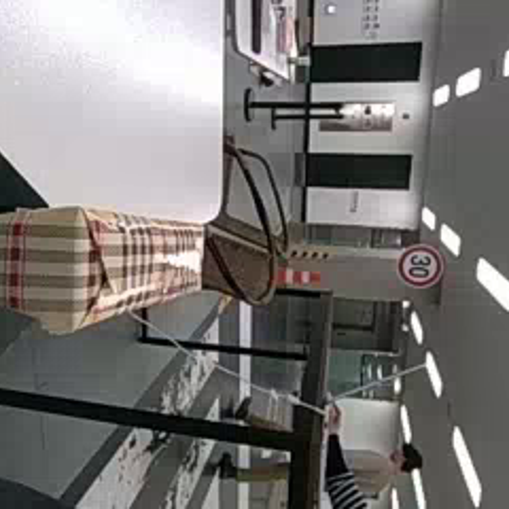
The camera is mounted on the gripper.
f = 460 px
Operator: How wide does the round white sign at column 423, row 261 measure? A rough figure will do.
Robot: 45 cm
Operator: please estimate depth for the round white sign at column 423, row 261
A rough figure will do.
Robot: 473 cm
